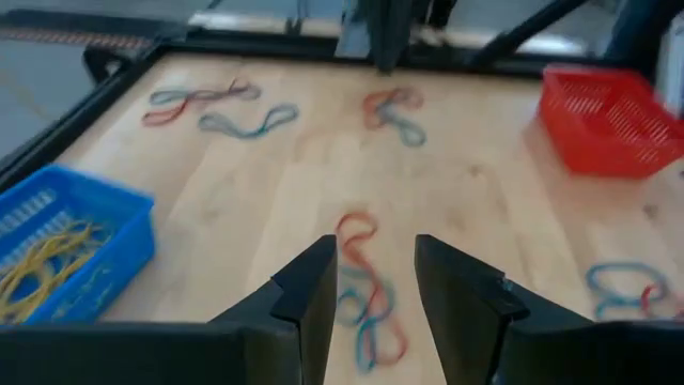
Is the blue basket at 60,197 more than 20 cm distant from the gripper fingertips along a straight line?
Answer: yep
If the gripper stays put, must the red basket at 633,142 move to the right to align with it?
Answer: nope
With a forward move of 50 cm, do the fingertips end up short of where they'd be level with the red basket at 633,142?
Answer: nope
